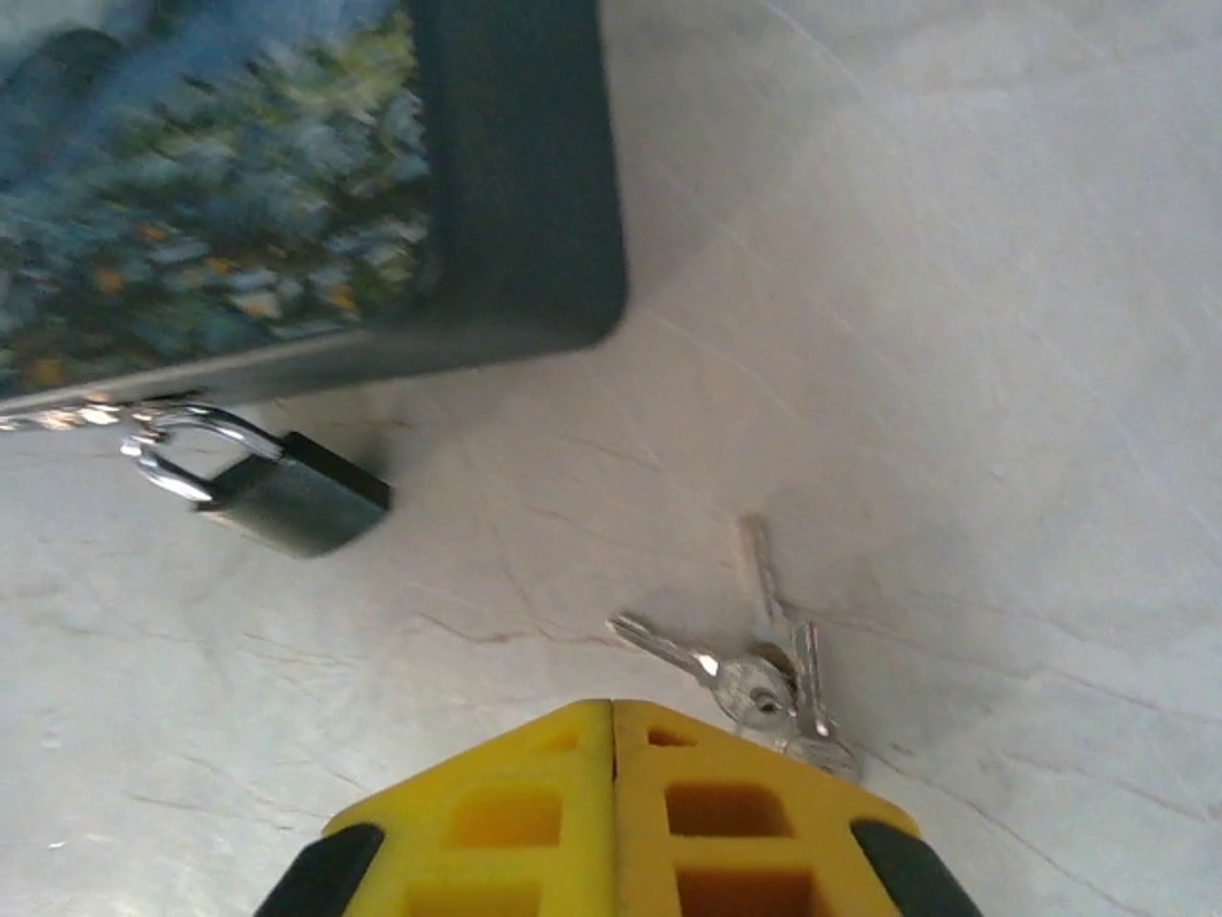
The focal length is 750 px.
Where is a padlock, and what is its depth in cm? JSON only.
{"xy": [298, 497], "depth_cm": 15.6}
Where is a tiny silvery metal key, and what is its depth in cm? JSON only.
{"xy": [749, 686], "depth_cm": 15.1}
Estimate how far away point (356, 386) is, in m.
0.176
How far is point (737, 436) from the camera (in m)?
0.147
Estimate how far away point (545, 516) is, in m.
0.163
